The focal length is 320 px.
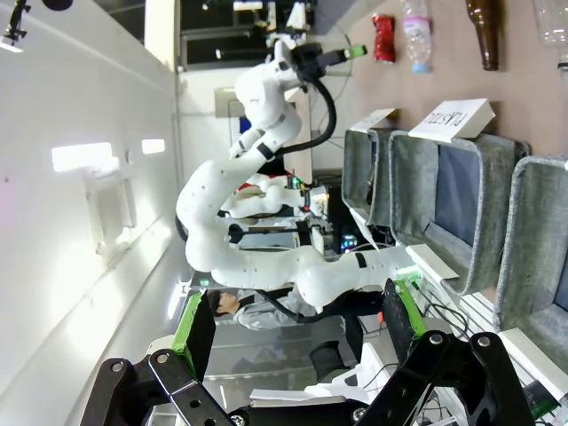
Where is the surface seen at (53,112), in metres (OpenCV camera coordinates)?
(-1.677, -0.777, 1.838)

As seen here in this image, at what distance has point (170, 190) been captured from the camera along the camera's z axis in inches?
193.06

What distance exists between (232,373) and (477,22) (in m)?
3.703

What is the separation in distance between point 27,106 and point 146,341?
105.03 inches

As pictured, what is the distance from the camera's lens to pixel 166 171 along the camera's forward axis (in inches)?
187.09

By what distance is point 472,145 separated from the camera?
1.152 ft

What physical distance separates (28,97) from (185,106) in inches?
167.39

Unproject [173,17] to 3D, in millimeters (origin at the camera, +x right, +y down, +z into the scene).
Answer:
(-2034, -3708, 4892)

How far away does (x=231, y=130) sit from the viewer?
5.734 metres

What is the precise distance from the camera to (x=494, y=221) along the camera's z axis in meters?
0.360

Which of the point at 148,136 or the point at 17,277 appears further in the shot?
the point at 148,136

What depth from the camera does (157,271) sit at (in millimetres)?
4026

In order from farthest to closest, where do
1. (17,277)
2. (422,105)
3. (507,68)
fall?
(17,277)
(422,105)
(507,68)

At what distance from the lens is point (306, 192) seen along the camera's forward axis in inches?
82.04

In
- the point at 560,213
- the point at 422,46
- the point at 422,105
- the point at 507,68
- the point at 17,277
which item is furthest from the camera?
the point at 17,277

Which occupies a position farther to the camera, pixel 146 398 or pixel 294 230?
pixel 294 230

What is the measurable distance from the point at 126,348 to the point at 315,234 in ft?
6.950

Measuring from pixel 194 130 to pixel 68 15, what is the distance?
384.3cm

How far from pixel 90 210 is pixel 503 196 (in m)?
2.763

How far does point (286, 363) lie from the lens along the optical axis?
3.421m

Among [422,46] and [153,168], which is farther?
[153,168]

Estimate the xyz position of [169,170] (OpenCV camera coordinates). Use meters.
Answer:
(-1.848, -0.775, 4.936)

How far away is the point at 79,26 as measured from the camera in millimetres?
2038
